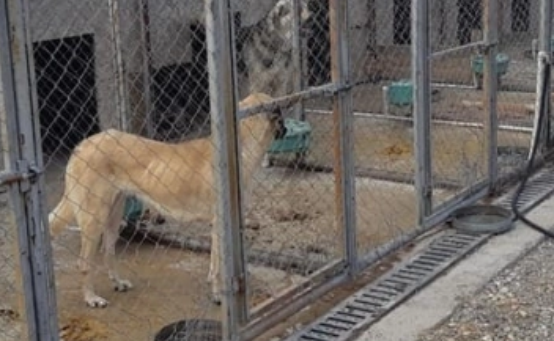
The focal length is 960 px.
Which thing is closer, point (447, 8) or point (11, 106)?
point (11, 106)

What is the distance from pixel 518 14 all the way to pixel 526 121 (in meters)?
5.80

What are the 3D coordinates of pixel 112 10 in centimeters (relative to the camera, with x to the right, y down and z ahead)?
(-120, -117, 704)

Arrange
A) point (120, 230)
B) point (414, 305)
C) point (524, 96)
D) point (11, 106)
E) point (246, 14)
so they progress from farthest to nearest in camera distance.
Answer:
point (524, 96), point (246, 14), point (120, 230), point (414, 305), point (11, 106)

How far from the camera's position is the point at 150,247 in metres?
6.67

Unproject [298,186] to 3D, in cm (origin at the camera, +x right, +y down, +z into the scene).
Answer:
(18, 13, 805)

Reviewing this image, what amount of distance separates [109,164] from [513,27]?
9.82 meters

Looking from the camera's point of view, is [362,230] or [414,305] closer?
[414,305]

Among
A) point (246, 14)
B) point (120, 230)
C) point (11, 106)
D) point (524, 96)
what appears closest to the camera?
point (11, 106)

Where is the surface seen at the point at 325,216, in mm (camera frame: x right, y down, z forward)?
(362, 344, 7191)

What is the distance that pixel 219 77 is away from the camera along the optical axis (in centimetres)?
413

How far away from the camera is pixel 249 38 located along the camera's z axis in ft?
29.0

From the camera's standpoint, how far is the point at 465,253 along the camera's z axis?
18.7ft

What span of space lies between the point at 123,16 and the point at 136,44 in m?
0.40

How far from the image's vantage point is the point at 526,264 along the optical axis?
17.9ft

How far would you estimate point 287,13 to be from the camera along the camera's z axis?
27.6ft

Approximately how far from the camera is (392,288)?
5.19 metres

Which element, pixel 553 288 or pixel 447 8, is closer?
pixel 553 288

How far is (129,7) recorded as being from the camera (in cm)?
801

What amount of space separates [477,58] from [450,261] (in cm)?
465

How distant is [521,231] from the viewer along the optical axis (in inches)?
239

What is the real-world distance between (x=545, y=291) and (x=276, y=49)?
423cm

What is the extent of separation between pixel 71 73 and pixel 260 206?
2273mm
